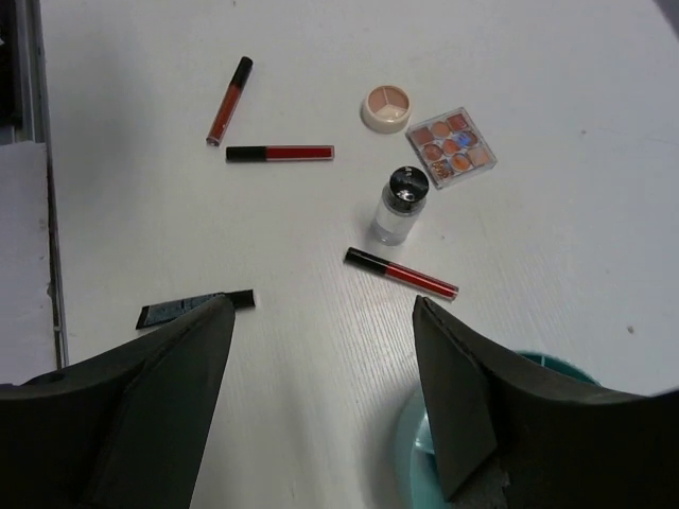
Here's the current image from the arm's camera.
Horizontally, the pink-toned palette at pixel (453, 151) is offset from the gripper to the right.
To be in line with the round beige compact at pixel (385, 111), the fingertips should slide 5.0 cm right.
From the fingertips, the distance to the red-and-black tube at pixel (354, 257) comes to 22.2 cm.
The remaining forward travel before the fingers are even with the pink-toned palette at pixel (453, 151) is 26.5 cm.
The along-axis distance from the fingertips to the round beige compact at pixel (385, 111) works out to 29.5 cm.
